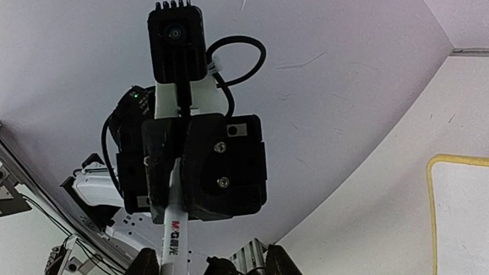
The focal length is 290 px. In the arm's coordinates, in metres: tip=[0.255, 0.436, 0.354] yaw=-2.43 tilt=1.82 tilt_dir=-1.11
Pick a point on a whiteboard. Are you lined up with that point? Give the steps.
Whiteboard: pixel (458, 178)
Where the gripper would land if lowered straight down: below the image
Offset right in the image ≈ 0.137 m
Offset up in the image ≈ 0.088 m
Image right, in the arm's axes = (cos(yaw), sin(yaw)) = (cos(-2.43), sin(-2.43)) = (-0.757, -0.653)
Image up, in the arm's axes = (-sin(yaw), cos(yaw)) = (0.653, -0.757)
Move = offset right × image right + offset up × image up = 0.137 × (-0.757, -0.653) + 0.088 × (0.653, -0.757) = (-0.046, -0.156) m
Target = tip + move = (0.255, 0.436) + (-0.046, -0.156) = (0.209, 0.280) m
Length of the move = √((-0.046)² + (-0.156)²) = 0.163 m
Lined up (within 0.02 m)? 0.163 ≥ 0.02, so no
